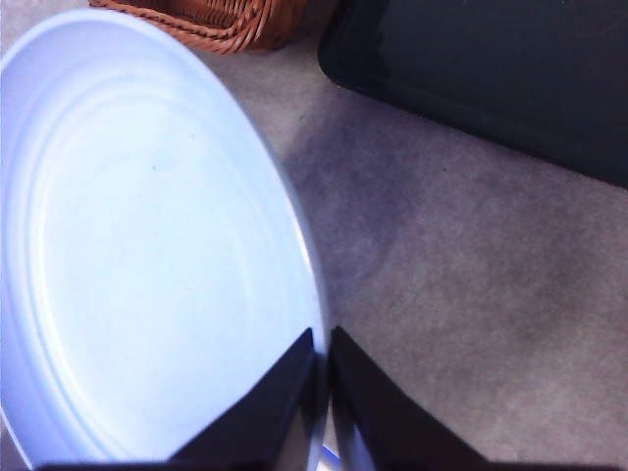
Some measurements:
- Which of the plate at [148, 255] or point [557, 36] is the shorter distance from the camera?
= plate at [148, 255]
- depth from camera for point [182, 331]
[metres] Digits only.
= 0.165
- Say the depth of point [298, 45]. [metres] Digits only.
= 0.316
- Which is further off, point [333, 54] or point [186, 189]?
= point [333, 54]
